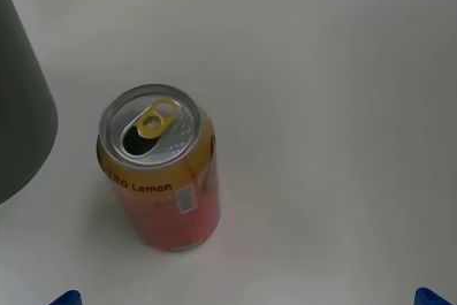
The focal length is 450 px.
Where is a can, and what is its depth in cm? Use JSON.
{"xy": [162, 182], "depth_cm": 23.8}
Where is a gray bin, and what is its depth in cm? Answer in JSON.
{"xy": [6, 114], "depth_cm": 30.4}
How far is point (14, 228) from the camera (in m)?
0.34
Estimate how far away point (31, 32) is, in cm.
43.9
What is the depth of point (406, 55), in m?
0.43
